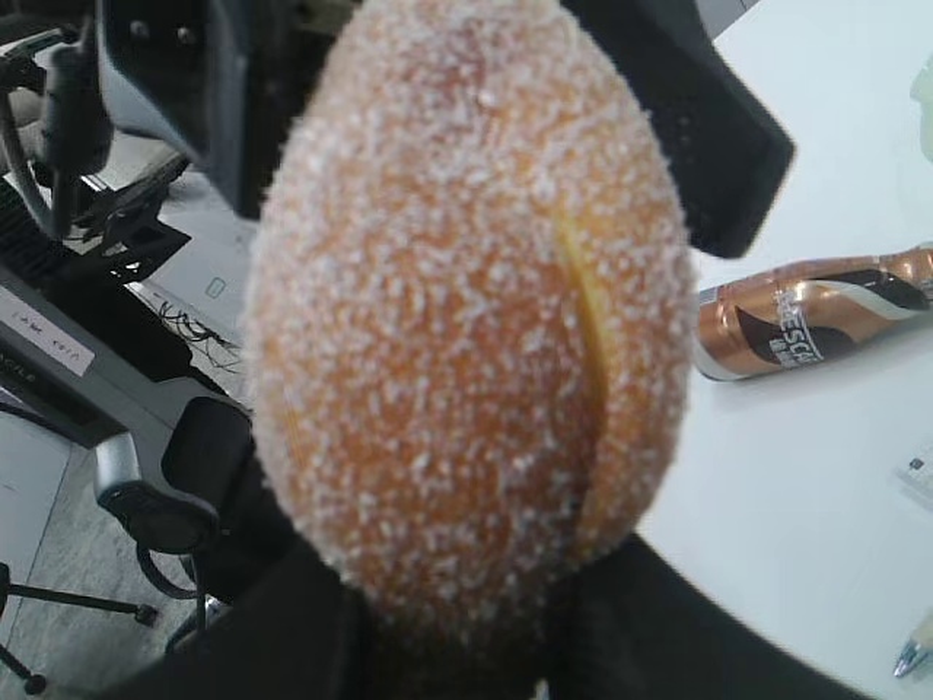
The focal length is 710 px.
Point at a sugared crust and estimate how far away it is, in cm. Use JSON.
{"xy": [467, 306], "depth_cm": 7.0}
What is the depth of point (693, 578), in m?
0.396
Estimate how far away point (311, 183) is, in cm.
7.4
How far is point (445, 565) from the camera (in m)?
0.073
